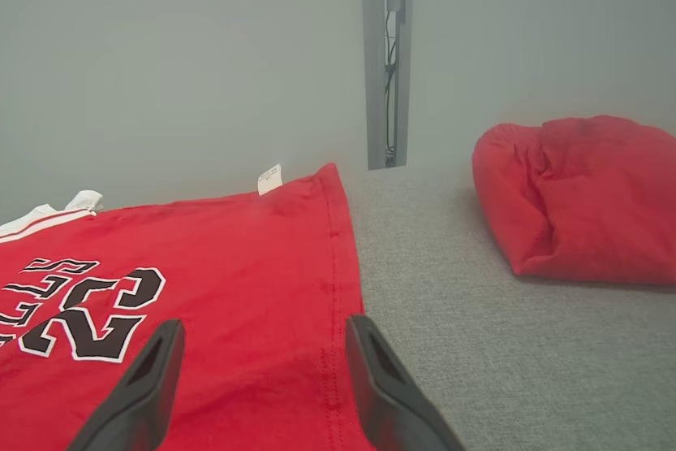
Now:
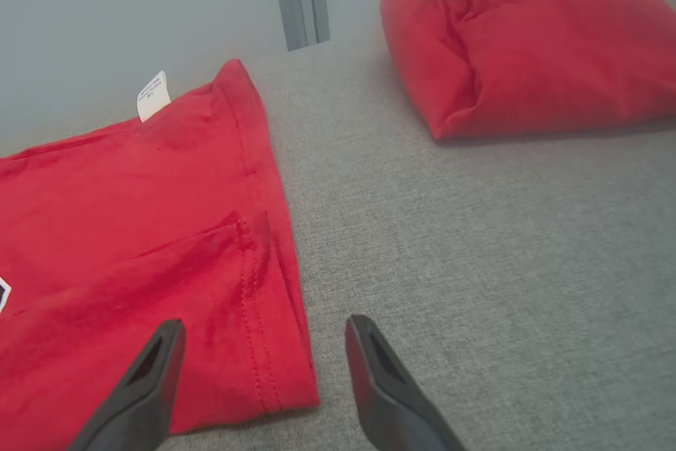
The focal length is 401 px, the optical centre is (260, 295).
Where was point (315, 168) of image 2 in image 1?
[412, 282]
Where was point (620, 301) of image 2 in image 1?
[668, 433]
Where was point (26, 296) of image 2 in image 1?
hidden
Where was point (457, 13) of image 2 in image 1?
[537, 170]
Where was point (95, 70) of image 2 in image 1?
[201, 154]
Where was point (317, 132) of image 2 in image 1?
[412, 250]
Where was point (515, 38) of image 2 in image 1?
[588, 207]
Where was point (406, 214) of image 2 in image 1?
[491, 334]
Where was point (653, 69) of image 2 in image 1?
out of view
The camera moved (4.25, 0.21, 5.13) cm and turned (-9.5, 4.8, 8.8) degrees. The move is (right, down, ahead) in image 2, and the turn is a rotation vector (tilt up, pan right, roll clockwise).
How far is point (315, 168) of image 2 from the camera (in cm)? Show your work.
Match in image 1: (412, 282)
Lens distortion: small
Corrected for the turn = (412, 282) rotated by (9.5, -4.8, -8.8) degrees = (369, 195)
Shift in x = 369 - 315 = 54 px
Pixels from centre = 369 - 260 = 109 px
Depth = (focal length · move right - pixels from centre · move ahead) / shift = (401 · 4.25 - 109 · 5.13) / 54 = (1704.25 - 559.17) / 54 = 1145.08 / 54 = 21.2 cm
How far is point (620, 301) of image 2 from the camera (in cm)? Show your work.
Match in image 1: (668, 433)
Lens distortion: too large to triangulate
Depth ≈ 13.5 cm
